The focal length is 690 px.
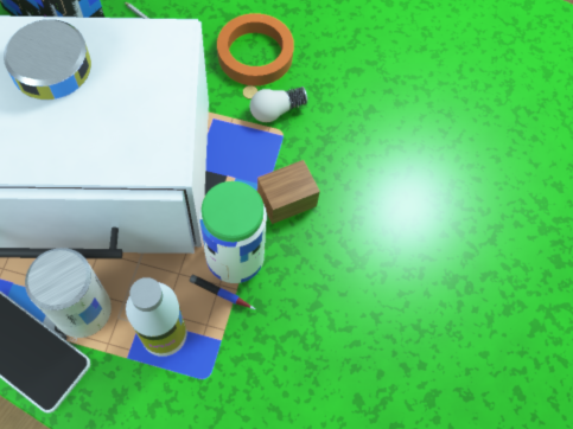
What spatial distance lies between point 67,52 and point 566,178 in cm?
63.5

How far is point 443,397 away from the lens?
0.79m

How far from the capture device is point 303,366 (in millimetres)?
796

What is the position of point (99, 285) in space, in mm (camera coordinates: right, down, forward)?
(-201, 76, 742)

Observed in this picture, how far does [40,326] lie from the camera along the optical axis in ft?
2.59

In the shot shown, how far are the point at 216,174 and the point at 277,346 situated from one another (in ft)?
0.77

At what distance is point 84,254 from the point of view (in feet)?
2.44

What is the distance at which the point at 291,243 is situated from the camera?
855 millimetres

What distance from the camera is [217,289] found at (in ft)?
2.67

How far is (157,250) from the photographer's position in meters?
0.82

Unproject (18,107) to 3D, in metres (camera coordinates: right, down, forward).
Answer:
(-0.282, -0.113, 0.721)

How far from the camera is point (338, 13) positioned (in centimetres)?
100.3

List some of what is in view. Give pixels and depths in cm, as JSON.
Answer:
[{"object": "bottle", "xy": [156, 317], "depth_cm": 67.7}, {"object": "can", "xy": [48, 59], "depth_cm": 70.5}, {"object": "pen", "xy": [218, 290], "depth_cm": 81.5}]

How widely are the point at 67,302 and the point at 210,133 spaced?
32.0cm
